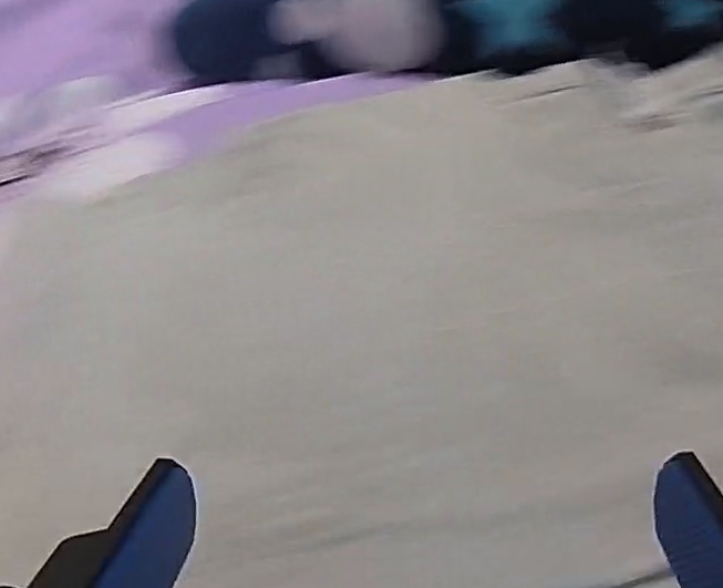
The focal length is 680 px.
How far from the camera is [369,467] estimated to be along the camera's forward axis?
0.16 meters

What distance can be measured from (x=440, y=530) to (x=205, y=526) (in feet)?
0.18

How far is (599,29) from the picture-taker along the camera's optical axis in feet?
1.05

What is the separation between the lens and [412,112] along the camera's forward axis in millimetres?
293

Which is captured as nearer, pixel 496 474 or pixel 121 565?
pixel 121 565

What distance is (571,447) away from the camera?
0.16 m

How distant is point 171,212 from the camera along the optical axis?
254 millimetres

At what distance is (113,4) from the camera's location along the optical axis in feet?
1.63

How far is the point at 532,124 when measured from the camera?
279 mm

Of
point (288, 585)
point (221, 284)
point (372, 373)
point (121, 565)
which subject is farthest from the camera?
point (221, 284)

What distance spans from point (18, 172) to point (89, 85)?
0.11 metres

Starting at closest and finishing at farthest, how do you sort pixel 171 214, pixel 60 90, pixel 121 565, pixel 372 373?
1. pixel 121 565
2. pixel 372 373
3. pixel 171 214
4. pixel 60 90

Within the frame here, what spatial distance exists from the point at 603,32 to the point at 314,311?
0.23 metres

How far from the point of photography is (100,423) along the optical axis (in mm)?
182

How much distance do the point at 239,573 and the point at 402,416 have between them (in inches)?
2.29

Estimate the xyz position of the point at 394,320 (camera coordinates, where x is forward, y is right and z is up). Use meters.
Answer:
(0.200, 0.010, -0.008)

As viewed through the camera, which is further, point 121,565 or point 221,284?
point 221,284

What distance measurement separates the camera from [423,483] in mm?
159

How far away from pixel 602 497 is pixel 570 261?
89mm

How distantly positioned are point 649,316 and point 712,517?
11.7 centimetres

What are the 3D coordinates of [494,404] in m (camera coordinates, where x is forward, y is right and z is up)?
(0.175, 0.034, -0.029)

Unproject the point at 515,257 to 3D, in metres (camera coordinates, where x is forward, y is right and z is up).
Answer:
(0.219, 0.050, 0.012)

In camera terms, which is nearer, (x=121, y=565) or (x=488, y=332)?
(x=121, y=565)
